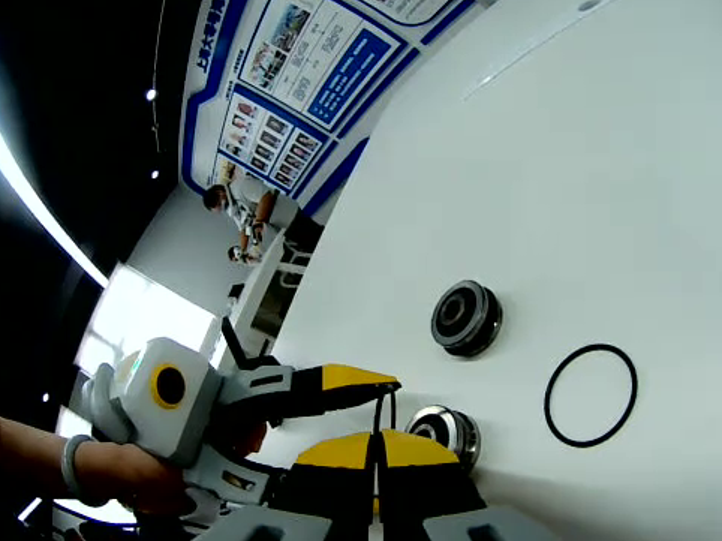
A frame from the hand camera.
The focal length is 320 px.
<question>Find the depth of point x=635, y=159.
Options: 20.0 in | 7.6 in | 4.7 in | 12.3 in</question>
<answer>4.7 in</answer>
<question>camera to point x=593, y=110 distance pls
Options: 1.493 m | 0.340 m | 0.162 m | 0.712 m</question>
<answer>0.162 m</answer>
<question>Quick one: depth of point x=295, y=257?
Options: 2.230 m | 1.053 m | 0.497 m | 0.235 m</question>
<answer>2.230 m</answer>
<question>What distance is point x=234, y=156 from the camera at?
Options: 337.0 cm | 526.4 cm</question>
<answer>337.0 cm</answer>
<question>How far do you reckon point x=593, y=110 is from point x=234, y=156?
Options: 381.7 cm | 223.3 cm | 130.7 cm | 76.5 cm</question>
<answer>381.7 cm</answer>
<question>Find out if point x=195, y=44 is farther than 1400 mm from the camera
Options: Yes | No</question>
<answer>Yes</answer>
